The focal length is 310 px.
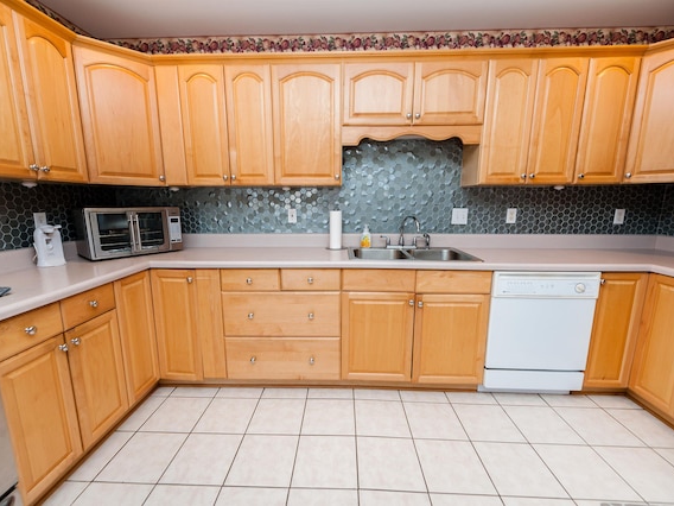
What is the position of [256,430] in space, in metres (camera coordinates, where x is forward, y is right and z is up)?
(1.70, -0.45, -0.98)

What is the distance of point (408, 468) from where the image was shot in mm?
1481

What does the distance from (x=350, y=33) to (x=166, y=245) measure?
1.98 m

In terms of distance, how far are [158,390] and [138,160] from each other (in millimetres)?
1515

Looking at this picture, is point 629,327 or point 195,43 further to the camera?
point 195,43

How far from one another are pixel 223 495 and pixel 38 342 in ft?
3.23

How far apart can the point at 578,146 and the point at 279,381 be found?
8.08ft

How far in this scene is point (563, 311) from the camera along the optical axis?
1908 millimetres

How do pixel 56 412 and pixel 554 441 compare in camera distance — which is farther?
pixel 554 441

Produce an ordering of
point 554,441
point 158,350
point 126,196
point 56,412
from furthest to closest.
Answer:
1. point 126,196
2. point 158,350
3. point 554,441
4. point 56,412

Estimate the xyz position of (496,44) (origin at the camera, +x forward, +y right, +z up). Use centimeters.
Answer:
(222, 112, 147)

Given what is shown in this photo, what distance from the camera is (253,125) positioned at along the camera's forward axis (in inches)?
80.1

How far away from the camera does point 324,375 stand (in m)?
2.03

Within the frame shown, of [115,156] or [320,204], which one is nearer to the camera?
[115,156]

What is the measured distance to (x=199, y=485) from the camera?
1.38 meters

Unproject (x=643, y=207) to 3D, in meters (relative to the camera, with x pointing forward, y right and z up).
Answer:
(2.37, 2.28, 0.34)

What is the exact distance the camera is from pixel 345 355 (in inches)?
79.2

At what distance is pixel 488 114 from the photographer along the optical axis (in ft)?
6.52

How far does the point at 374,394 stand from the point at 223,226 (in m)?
1.65

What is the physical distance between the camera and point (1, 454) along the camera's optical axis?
1.04m

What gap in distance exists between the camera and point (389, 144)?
7.58 ft

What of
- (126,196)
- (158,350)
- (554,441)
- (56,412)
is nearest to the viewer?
(56,412)

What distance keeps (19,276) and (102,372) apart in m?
0.63
